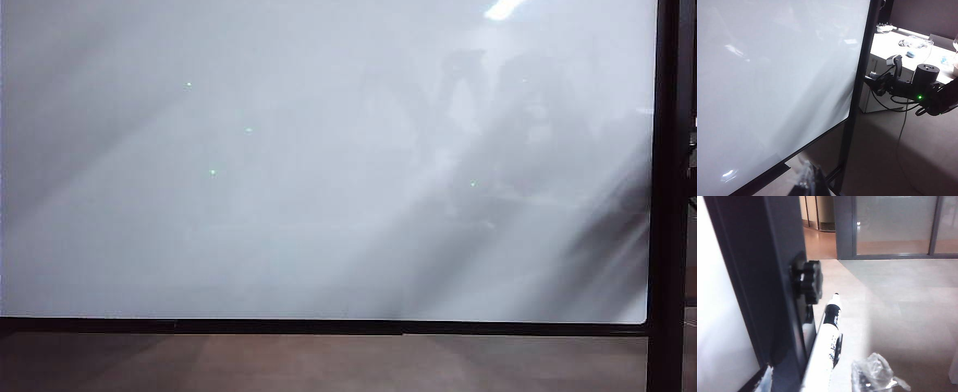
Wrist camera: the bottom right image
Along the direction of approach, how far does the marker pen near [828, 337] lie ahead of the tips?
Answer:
Still 1.0in.
